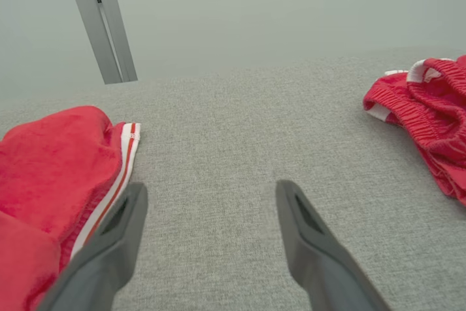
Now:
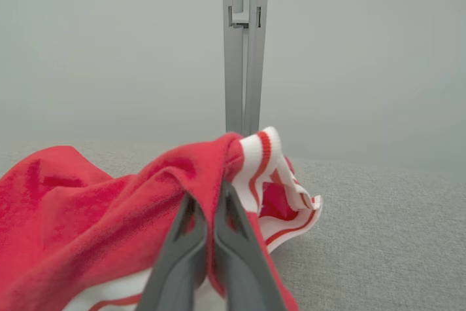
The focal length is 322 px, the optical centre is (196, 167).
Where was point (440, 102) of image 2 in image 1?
[290, 10]
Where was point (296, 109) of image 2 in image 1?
[166, 46]
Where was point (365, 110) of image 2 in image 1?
[228, 32]
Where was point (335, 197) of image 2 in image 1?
[179, 92]
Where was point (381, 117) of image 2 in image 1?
[244, 36]
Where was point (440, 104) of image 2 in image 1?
[289, 12]
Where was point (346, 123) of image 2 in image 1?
[215, 49]
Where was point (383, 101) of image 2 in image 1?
[241, 19]
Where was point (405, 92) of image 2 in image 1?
[257, 7]
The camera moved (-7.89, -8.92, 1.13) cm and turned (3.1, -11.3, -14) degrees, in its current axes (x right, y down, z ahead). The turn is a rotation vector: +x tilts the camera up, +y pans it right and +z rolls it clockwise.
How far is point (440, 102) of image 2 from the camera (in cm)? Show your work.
Same point in image 1: (290, 10)
Lens distortion: too large to triangulate
Depth ≈ 57.6 cm
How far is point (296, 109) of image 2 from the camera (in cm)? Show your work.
Same point in image 1: (166, 46)
Lens distortion: small
Corrected for the turn = (166, 46) rotated by (-3.1, 11.3, 14) degrees = (257, 68)
Parallax in y = 68 − 109 = -41 px
Pixels from centre = 68 − 167 = -99 px
Depth = (focal length × move down − pixels from centre × move ahead) ÷ parallax = (322 × (-8.92) − (-99) × 1.13) ÷ (-41) = (-2872.24 − (-111.87)) ÷ (-41) = -2760.37 ÷ (-41) = 67.3 cm
